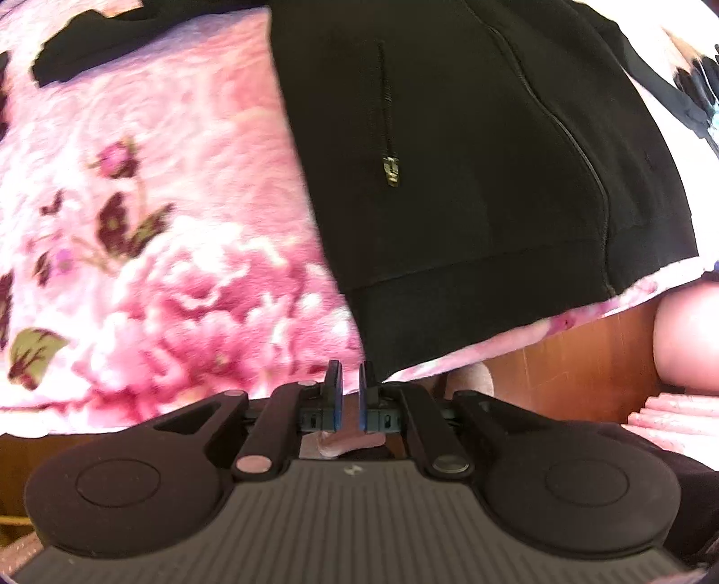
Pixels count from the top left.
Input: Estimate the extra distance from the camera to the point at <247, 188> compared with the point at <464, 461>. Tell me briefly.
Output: 4.2 in behind.
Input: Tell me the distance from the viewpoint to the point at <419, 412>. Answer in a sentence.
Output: It's roughly 3.4 in from the lens.
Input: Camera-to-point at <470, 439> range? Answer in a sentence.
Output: Its depth is about 3.0 in.
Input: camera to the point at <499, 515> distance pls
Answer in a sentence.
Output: I'd estimate 1.8 in.
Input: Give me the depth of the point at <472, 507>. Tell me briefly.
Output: Maybe 1.9 in.
